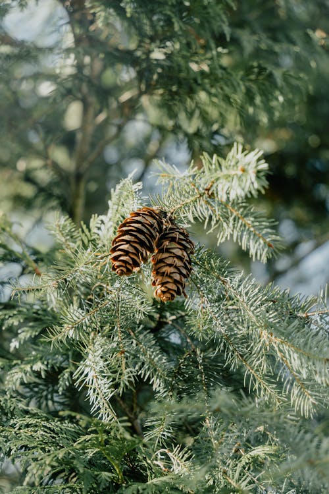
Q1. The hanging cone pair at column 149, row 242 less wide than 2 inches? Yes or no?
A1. no

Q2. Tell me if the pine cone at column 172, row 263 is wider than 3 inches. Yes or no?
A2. no

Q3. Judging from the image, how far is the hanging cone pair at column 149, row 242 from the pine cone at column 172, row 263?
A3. 1.1 inches

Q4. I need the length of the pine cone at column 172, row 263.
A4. 2.8 inches

